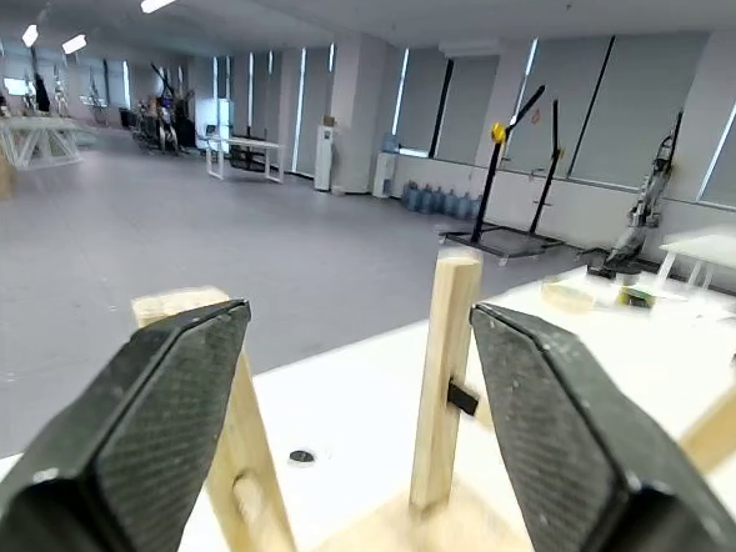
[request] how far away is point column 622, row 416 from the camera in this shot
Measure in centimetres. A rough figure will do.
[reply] Around 5 cm.
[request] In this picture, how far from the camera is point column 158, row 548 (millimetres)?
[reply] Around 59 mm.
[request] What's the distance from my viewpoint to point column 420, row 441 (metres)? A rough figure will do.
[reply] Around 0.26 m.
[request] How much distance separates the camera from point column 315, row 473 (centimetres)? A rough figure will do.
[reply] Around 34 cm.
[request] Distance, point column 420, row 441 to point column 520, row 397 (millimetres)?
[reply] Around 214 mm.
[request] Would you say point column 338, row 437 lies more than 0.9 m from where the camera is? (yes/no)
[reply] No.
